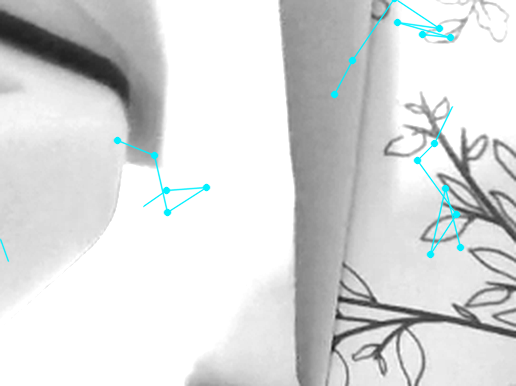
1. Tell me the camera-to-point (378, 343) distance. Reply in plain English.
7.7cm.
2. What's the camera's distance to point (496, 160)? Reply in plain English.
6.3cm or so.
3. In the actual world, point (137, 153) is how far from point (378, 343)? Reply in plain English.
~3.1cm
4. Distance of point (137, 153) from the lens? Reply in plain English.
I'd say 7.7cm.
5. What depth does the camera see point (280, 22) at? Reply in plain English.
Somewhere near 6.2cm.
